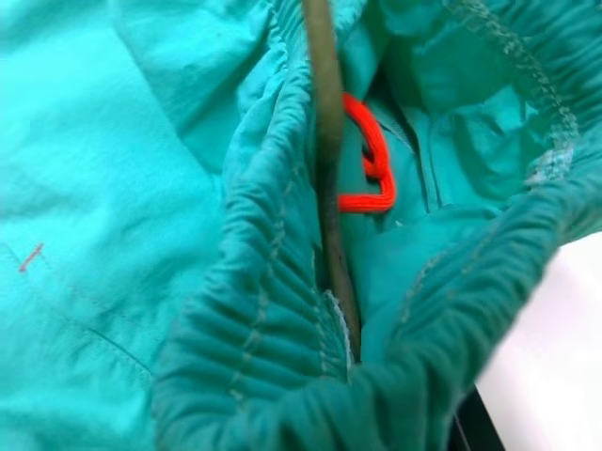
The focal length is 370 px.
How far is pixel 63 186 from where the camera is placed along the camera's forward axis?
104mm

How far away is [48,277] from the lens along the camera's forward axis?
9.7 cm

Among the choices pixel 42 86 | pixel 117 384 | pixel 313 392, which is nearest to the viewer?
pixel 313 392

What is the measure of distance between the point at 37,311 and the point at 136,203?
0.124 ft

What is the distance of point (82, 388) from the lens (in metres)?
0.093

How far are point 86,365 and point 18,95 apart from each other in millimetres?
90

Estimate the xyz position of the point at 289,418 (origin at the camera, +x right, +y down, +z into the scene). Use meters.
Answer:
(-0.001, 0.029, 0.055)

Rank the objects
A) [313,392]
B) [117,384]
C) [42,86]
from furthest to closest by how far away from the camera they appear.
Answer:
[42,86], [117,384], [313,392]

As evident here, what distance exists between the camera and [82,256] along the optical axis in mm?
96

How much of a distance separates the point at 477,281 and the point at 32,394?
4.26 inches

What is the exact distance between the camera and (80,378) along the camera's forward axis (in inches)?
3.64

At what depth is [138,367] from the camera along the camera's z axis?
0.090 m

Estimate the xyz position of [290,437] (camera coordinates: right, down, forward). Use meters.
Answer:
(-0.001, 0.031, 0.053)

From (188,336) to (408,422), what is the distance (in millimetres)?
40

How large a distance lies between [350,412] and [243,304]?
1.01 inches

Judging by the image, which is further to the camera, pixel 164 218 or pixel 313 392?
pixel 164 218

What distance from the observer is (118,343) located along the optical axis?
0.092 metres

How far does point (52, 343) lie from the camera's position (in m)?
0.094

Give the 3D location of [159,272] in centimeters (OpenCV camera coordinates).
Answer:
(-3.5, 1.2, 9.6)

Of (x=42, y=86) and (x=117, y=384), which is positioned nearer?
(x=117, y=384)

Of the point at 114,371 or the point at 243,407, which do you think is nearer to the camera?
the point at 243,407

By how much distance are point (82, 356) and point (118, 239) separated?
0.101ft

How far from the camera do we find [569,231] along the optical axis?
2.82 inches
